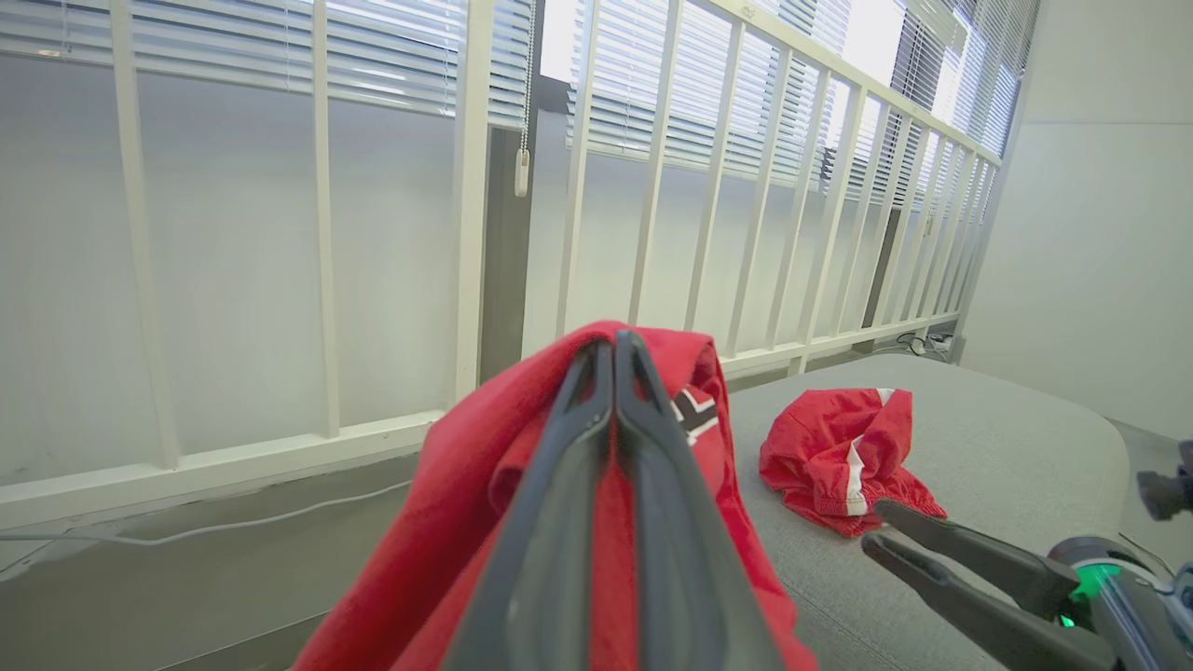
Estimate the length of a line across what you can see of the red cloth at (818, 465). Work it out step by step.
Physical size ≈ 15.7 cm
Edges: (762, 478), (911, 446)
Apparent size = √((911 - 762)² + (478 - 446)²) = 152 px
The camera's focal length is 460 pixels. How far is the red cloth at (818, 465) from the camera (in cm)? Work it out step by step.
Depth = focal length × physical size / apparent size = 460 × 15.7 / 152 = 47.5 cm
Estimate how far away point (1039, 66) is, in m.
1.981
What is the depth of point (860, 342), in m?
1.911
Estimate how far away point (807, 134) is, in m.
1.277
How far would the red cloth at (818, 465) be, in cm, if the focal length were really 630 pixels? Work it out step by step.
Depth = focal length × physical size / apparent size = 630 × 15.7 / 152 = 65.1 cm
